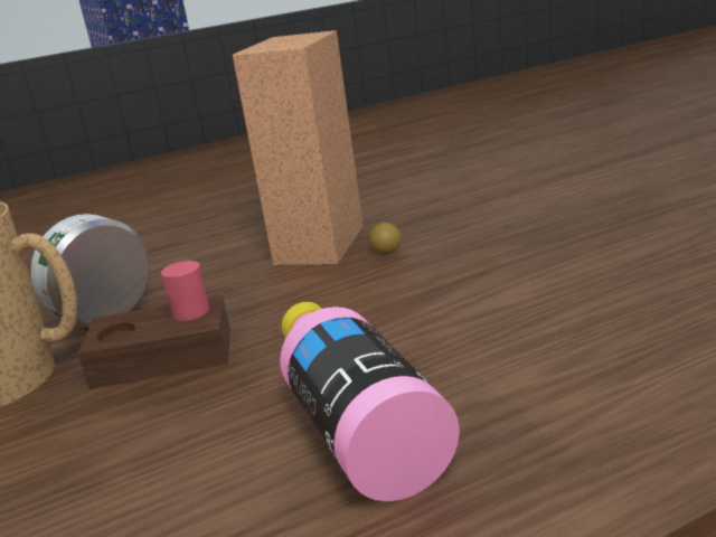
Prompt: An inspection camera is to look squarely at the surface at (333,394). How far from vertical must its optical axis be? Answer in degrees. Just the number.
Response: 46

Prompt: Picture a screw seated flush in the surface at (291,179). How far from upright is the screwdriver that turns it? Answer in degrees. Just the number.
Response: 90

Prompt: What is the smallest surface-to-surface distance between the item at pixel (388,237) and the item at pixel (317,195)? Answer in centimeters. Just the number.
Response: 2.4

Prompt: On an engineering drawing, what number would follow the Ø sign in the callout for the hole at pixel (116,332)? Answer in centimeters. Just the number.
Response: 2.6

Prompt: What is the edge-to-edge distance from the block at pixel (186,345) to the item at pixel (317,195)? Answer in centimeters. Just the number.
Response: 11.2

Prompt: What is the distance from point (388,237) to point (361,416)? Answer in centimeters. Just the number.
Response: 30.3

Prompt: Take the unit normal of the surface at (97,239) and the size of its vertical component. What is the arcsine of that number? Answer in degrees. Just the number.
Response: 0

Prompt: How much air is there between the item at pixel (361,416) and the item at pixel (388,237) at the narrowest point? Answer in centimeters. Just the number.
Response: 15.6

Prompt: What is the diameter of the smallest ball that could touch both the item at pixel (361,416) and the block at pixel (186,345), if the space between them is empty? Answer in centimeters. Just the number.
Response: 4.6

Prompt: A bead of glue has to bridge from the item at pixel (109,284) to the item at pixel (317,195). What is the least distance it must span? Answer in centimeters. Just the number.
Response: 10.0

